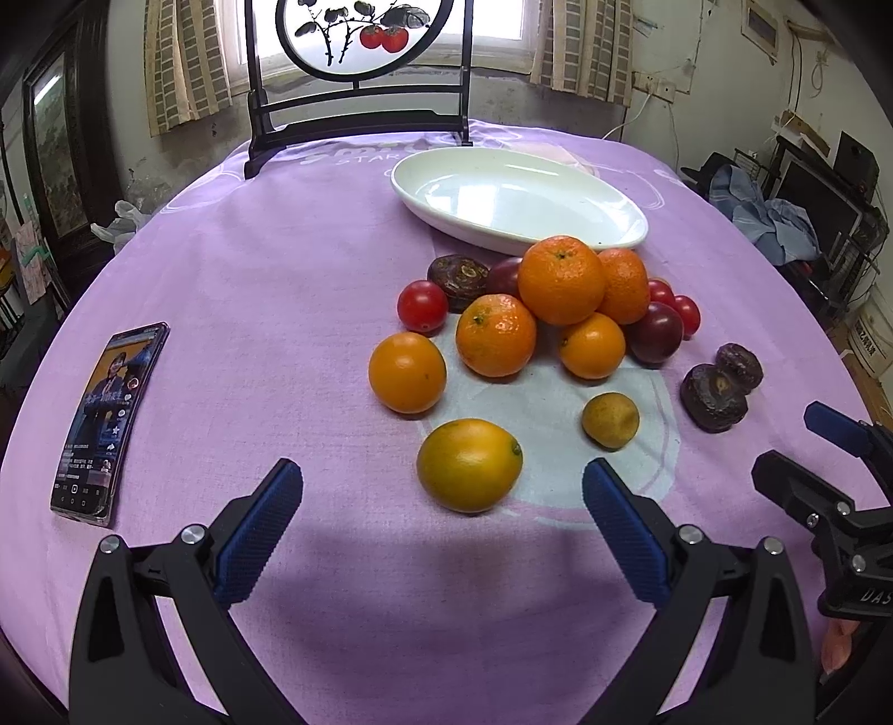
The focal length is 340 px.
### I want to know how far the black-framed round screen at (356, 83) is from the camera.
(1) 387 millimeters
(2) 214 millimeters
(1) 387 millimeters

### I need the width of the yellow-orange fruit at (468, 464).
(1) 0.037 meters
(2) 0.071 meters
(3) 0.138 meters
(1) 0.037 meters

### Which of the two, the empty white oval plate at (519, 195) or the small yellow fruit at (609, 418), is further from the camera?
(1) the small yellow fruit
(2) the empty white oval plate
(2) the empty white oval plate

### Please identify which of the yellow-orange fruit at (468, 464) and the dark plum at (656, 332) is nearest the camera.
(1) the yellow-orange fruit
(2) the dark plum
(1) the yellow-orange fruit

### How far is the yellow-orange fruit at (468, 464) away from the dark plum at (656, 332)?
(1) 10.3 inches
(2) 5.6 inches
(2) 5.6 inches

